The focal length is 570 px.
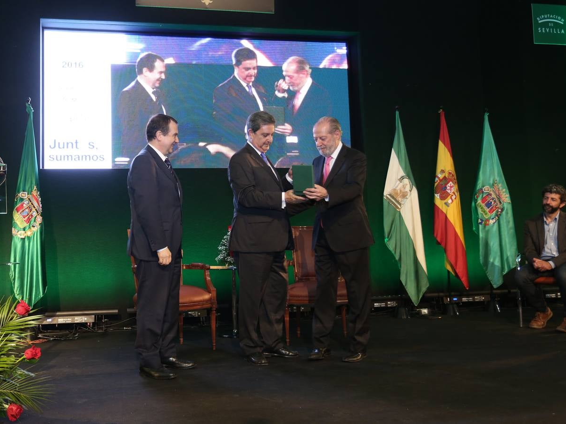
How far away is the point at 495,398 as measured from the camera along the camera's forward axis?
2.89 metres

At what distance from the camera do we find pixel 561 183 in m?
6.94

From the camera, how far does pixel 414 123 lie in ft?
21.9

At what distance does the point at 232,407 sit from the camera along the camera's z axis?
286 cm

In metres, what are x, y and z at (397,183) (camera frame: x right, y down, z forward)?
(1.25, -0.32, 6.26)

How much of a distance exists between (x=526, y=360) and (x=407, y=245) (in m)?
2.43

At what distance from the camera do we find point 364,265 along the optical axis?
3916 millimetres

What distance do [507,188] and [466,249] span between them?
2.73ft

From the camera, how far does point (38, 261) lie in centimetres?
537

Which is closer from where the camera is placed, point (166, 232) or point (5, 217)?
point (166, 232)

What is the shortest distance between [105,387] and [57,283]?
2785 mm

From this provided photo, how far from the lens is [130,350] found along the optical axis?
4.56m

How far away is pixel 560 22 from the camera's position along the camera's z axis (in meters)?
6.94

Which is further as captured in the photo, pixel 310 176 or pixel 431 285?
pixel 431 285

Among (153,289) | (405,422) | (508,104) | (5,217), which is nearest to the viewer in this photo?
(405,422)

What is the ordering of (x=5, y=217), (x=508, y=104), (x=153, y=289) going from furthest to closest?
1. (x=508, y=104)
2. (x=5, y=217)
3. (x=153, y=289)

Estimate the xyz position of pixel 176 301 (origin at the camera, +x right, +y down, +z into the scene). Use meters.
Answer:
(-0.70, 0.58, 3.74)

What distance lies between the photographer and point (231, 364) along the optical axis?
12.8 ft

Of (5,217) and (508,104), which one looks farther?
(508,104)

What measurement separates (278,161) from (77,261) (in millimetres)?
2350

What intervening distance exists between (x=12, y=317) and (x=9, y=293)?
3.78 metres

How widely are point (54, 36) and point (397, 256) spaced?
14.0 feet

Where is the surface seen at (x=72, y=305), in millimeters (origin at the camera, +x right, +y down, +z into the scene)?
(-2140, 949, 5840)
